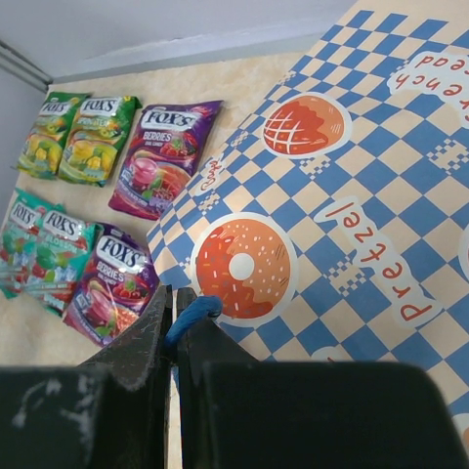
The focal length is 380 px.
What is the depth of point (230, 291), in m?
0.169
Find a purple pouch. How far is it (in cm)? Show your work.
Position in the image: (171, 134)
Edge pixels: (139, 216), (183, 104)
Apparent size = sqrt((183 - 139)^2 + (216 - 104)^2) = 120 px
Real size ≈ 15.7 cm
Distance from the camera = focal length * real size / apparent size = 380 * 15.7 / 120 = 49.7 cm
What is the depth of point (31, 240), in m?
0.616
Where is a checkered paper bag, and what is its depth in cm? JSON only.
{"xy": [340, 222], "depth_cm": 15.8}
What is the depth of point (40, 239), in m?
0.593
